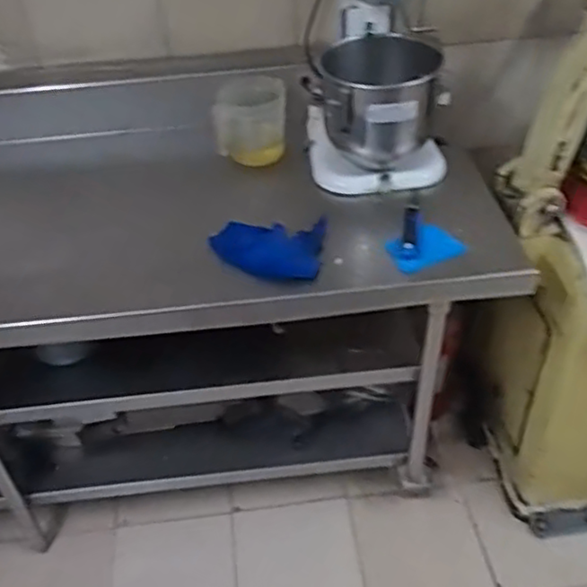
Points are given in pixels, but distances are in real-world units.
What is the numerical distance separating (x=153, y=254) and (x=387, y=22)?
924 mm

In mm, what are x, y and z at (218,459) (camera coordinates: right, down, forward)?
(-195, 428, 1753)

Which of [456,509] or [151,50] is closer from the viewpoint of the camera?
[151,50]

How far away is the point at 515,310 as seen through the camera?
159.4 centimetres

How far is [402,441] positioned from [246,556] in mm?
485

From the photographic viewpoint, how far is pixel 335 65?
1.30 m

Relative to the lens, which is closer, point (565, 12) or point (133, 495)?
point (565, 12)

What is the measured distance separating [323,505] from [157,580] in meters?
0.44

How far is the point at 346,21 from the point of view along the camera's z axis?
1.35 meters

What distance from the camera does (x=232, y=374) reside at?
1.61 m

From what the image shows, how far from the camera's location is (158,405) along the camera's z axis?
161.8 cm

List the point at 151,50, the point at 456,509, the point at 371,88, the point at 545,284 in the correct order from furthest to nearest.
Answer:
the point at 456,509
the point at 151,50
the point at 545,284
the point at 371,88

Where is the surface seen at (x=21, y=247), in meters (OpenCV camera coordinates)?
(-0.756, -0.129, 1.839)

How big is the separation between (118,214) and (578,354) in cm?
122.5

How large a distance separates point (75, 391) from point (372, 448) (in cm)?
76.4

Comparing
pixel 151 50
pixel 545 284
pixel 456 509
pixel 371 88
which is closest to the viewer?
pixel 371 88

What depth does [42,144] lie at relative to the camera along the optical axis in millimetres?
1742

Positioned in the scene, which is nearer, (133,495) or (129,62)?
(129,62)

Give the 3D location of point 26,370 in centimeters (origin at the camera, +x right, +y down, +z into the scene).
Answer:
(-59.7, 17.1, 149.1)

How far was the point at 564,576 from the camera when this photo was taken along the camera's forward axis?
159.1cm

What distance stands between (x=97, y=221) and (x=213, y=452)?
714mm

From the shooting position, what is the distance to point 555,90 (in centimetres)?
120.0

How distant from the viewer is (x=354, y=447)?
5.797 ft
